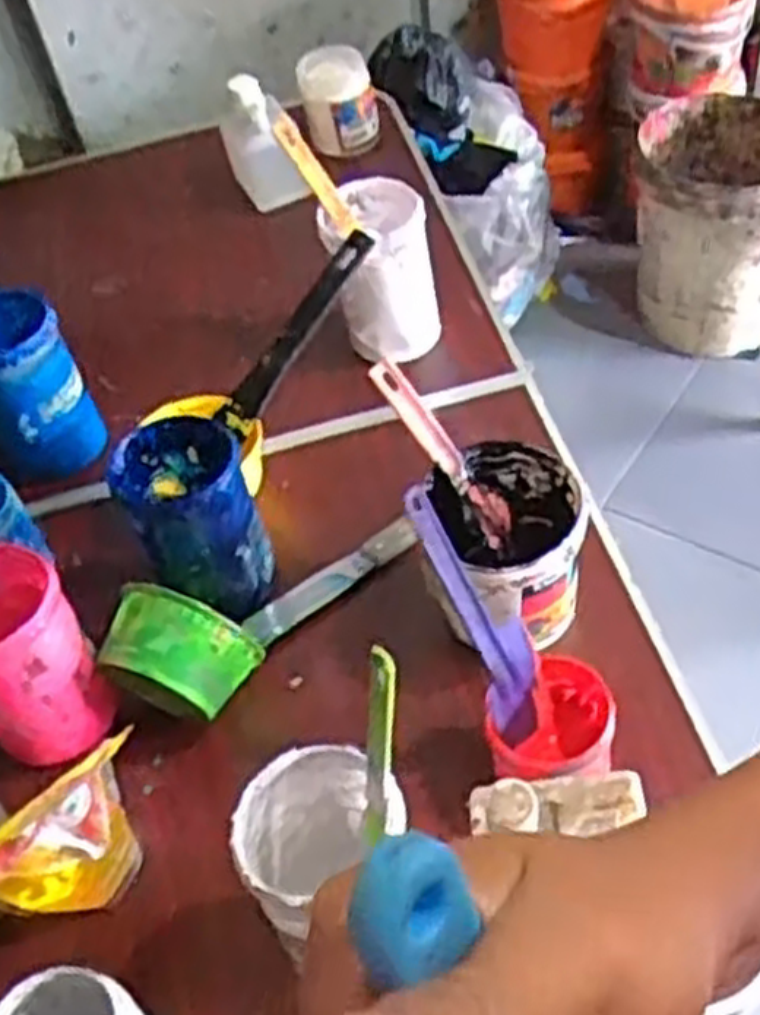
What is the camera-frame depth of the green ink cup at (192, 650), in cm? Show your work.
Edges: (122, 588), (257, 668)
Physical size parallel to the image plane ≈ 11.4 cm
Size in the image = √((257 - 122)² + (668 - 588)²) = 157 px
Focal length ≈ 1120 px
Depth = focal length × physical size / size in the image = 1120 × 11.4 / 157 = 81.3 cm
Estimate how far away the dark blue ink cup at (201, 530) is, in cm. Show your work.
Edges: (170, 416), (232, 619)
Physical size parallel to the image plane ≈ 17.0 cm
Size in the image = √((232 - 170)² + (619 - 416)²) = 212 px
Depth = focal length × physical size / size in the image = 1120 × 17.0 / 212 = 89.8 cm
